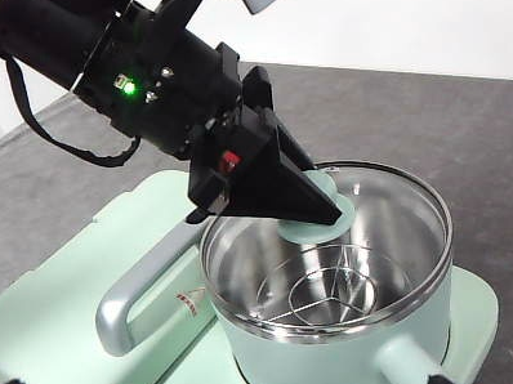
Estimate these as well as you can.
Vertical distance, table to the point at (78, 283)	9 centimetres.
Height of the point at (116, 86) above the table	27 centimetres.
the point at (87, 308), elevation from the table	9 centimetres.
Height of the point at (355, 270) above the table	10 centimetres.
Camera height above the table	39 centimetres.
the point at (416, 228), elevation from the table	13 centimetres.
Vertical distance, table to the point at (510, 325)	0 centimetres.
